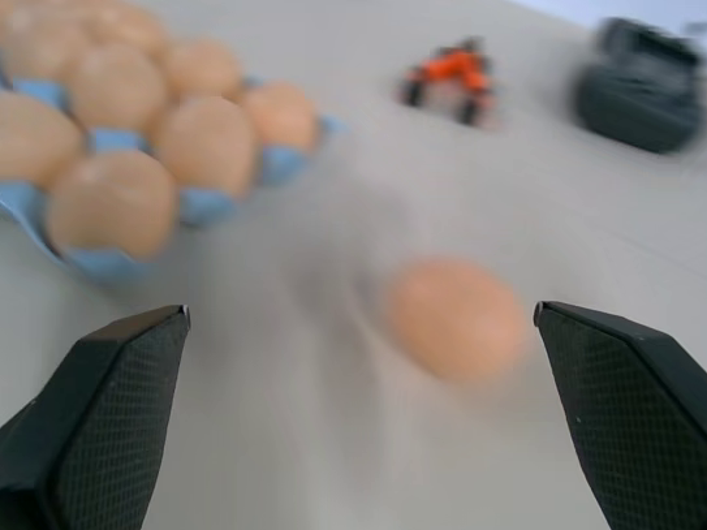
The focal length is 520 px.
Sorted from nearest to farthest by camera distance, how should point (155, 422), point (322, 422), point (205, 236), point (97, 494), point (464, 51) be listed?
point (97, 494)
point (155, 422)
point (322, 422)
point (205, 236)
point (464, 51)

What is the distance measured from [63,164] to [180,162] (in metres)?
0.044

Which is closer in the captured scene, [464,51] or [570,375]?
[570,375]

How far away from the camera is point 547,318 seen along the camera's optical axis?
4.01 inches

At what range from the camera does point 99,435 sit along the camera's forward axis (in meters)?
0.061

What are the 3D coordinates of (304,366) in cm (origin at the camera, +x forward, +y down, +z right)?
(18.3, 3.6, -1.8)

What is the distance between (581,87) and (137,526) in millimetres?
416

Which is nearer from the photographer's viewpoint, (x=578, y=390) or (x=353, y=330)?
(x=578, y=390)

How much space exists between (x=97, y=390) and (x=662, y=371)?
0.073m

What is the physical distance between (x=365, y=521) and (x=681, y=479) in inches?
4.00

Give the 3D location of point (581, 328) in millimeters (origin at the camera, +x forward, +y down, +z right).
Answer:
(87, 11, 38)

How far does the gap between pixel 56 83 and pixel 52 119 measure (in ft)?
0.120

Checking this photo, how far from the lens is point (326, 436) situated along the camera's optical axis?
6.43 inches

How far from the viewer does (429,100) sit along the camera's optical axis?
37.3 cm

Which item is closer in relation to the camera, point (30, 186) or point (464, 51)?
point (30, 186)

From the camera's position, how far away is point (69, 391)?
6.2 cm

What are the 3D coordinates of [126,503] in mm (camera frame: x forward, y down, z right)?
(69, 33, -31)

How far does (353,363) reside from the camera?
18.7 centimetres

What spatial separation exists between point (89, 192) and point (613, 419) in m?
0.170

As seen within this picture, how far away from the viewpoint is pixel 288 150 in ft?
0.775

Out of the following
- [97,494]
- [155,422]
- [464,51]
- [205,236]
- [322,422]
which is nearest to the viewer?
[97,494]

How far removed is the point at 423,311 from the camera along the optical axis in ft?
0.651

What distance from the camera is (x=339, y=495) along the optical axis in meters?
0.149
